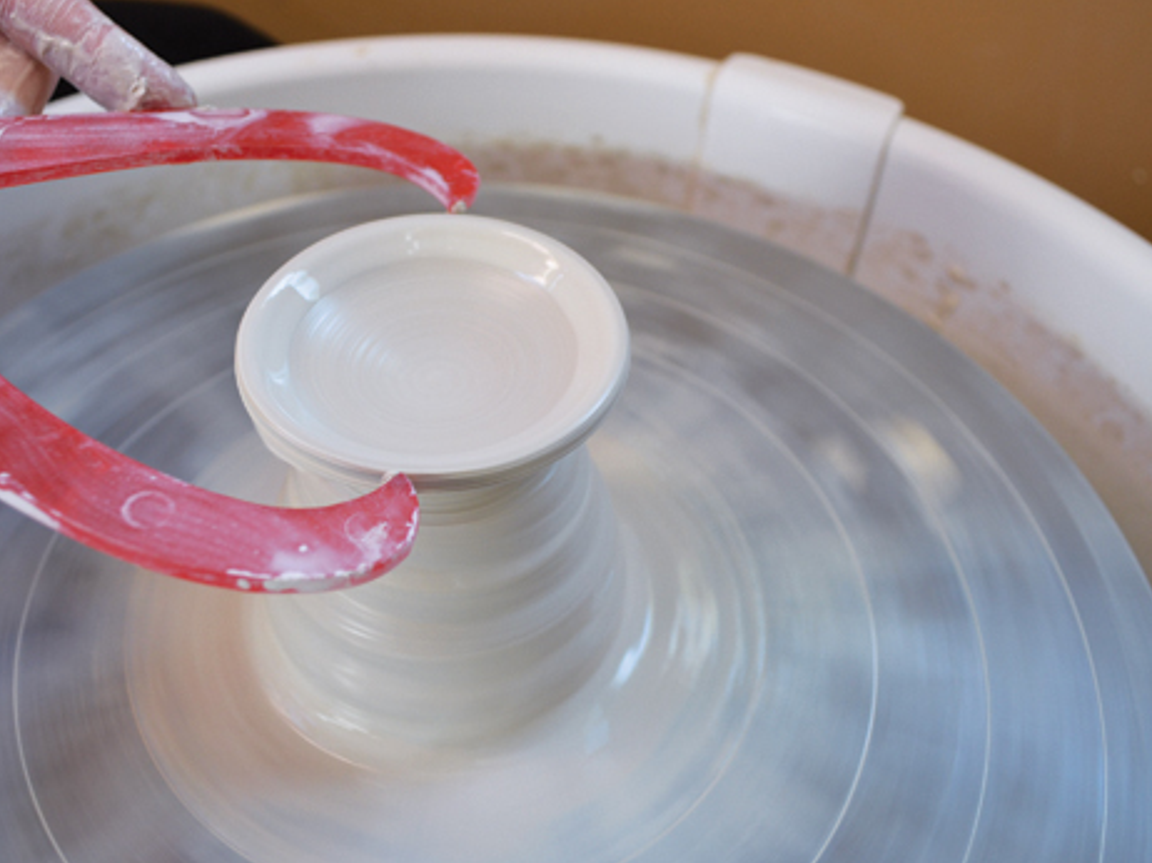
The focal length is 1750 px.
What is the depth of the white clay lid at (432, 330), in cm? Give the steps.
Opposite edges: (236, 348), (630, 348)
Physical size ≈ 7.5 cm
Apparent size = 630 - 236 = 394 px
Distance from the camera = focal length * physical size / apparent size = 1750 * 7.5 / 394 = 33.3 cm
